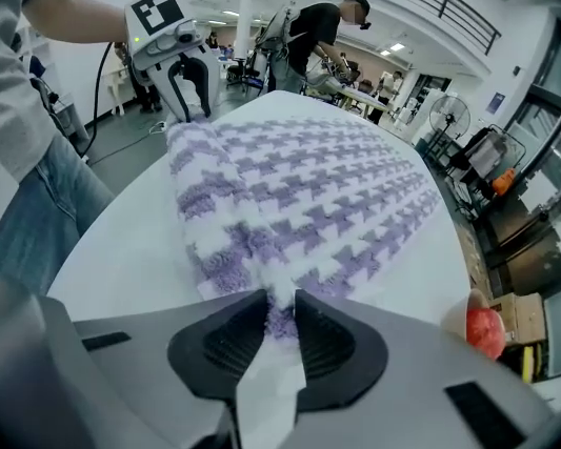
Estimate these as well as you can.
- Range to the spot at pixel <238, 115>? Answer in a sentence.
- The depth is 12.4 inches.
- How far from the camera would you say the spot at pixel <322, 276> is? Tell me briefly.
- About 6.4 inches.
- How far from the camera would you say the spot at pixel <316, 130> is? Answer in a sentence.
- It's roughly 13.6 inches from the lens.
